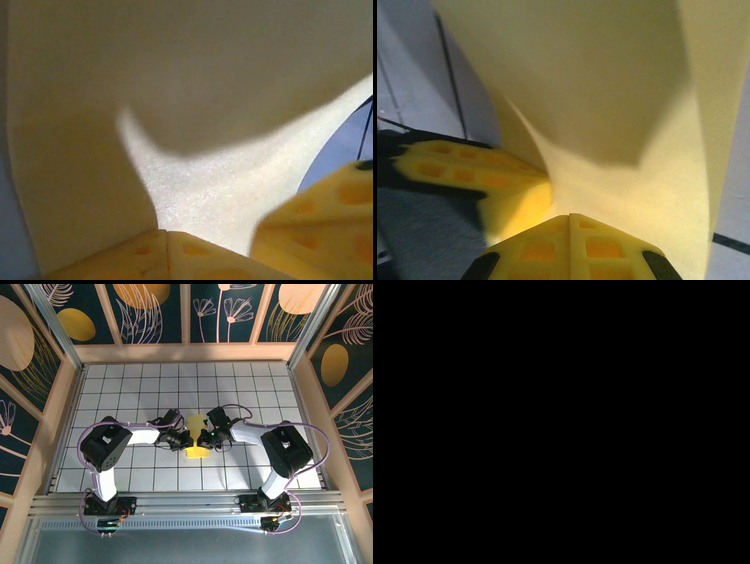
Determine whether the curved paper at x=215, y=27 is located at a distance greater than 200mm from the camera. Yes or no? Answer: no
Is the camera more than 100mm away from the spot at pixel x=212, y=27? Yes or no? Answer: no
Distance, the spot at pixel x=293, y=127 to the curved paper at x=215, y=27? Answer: about 55mm
